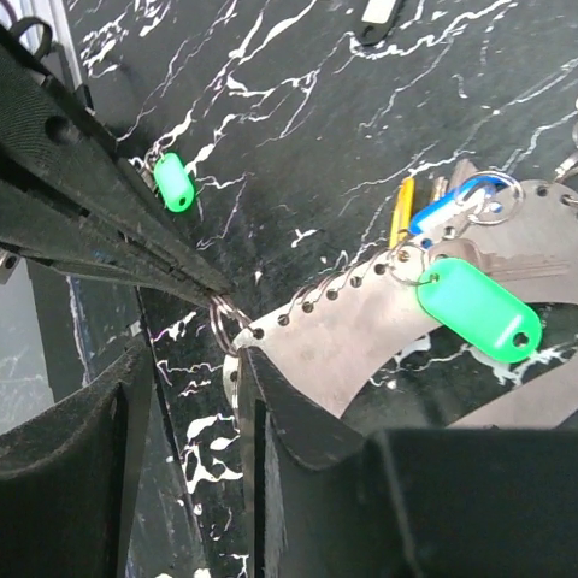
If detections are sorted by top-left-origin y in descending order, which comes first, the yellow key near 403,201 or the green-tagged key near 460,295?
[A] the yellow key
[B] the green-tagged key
B
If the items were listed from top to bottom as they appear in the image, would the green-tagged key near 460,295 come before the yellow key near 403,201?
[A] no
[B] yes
A
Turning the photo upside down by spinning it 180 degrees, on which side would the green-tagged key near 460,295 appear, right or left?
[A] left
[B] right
A
